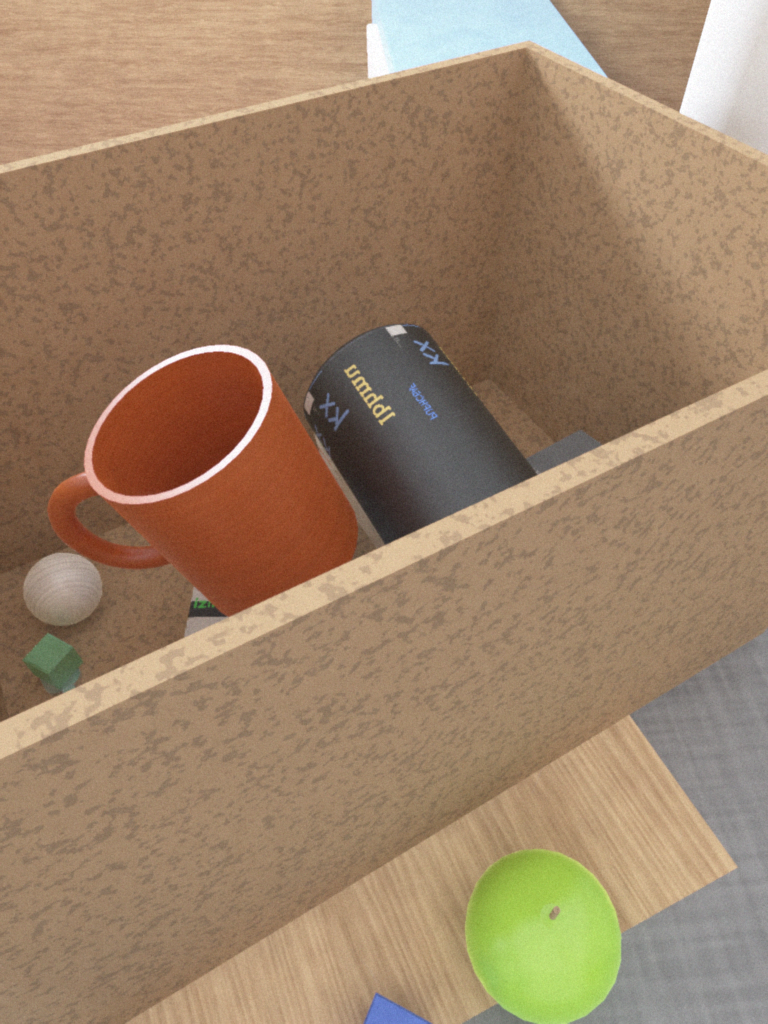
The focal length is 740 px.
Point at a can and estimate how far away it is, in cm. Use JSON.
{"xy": [408, 431], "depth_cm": 30.9}
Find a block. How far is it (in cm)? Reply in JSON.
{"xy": [53, 660], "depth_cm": 37.4}
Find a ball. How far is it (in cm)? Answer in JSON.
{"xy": [62, 589], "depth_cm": 38.6}
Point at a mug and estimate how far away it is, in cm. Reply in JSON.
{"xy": [227, 512], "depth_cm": 24.8}
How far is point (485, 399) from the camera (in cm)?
52.9
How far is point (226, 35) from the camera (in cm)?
223.2
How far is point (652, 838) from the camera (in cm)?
33.6
